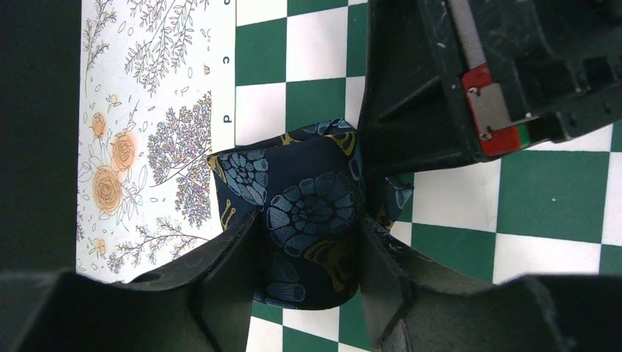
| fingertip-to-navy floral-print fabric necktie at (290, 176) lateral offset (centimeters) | left 0.6 |
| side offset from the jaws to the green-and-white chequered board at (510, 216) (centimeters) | right 9.1 |
